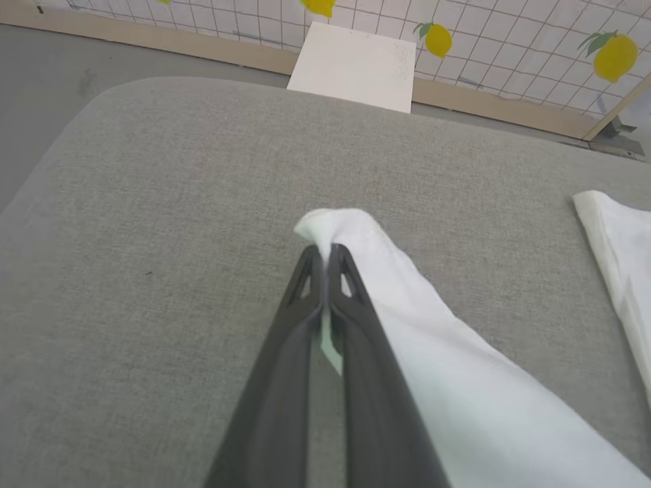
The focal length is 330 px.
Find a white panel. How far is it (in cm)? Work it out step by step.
Location: (356, 64)
Edge pixels: (299, 54), (414, 78)
Apparent size = √((414 - 299)² + (78 - 54)²) = 117 px
Actual size ≈ 22.3 cm
Depth = focal length · actual size / apparent size = 330 · 22.3 / 117 = 62.9 cm
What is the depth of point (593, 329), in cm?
17.3
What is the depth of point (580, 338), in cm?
17.0
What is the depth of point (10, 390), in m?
0.153
